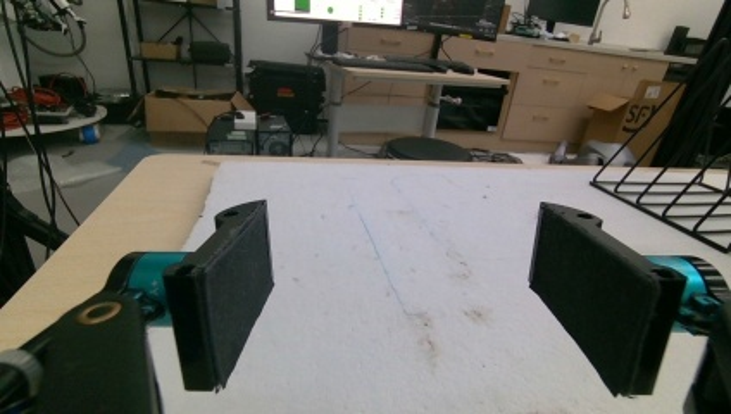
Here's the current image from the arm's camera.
Who's farther from the camera here, pixel <700, 71> or pixel <185, 23>?
Answer: pixel <185, 23>
Who's farther from the camera here, pixel <147, 185> or pixel <249, 97>?
Answer: pixel <249, 97>
Who's farther from the camera here, pixel <345, 25> or pixel <533, 371>?
Answer: pixel <345, 25>
Give me the range from the camera to pixel <119, 30>. I need it in m.
Answer: 2.57m
